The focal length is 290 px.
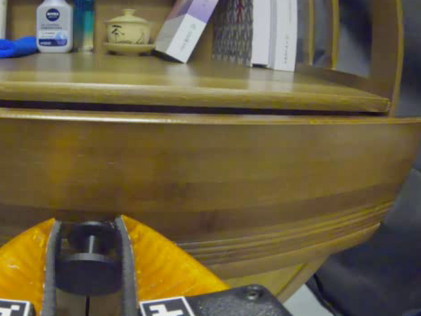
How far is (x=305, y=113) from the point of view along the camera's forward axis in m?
0.206

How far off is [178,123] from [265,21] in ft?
0.917

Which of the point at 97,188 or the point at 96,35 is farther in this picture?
the point at 96,35

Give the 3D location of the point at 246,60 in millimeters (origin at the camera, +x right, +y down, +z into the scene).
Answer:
(57, -147, 380)

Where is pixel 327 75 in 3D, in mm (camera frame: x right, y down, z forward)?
(152, -100, 321)

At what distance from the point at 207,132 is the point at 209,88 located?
0.119 feet

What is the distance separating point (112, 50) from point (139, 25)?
0.063 metres

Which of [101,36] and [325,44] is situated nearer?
[325,44]

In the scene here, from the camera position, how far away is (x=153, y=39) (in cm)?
44.9

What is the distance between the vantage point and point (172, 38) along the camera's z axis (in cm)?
32.6

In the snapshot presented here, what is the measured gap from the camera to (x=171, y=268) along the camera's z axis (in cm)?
11.3

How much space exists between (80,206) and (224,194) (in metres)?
0.090

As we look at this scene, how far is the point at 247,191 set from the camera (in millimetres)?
196

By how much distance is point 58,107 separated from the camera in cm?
14.8

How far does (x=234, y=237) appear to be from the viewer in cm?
21.4

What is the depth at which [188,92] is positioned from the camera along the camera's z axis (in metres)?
0.171
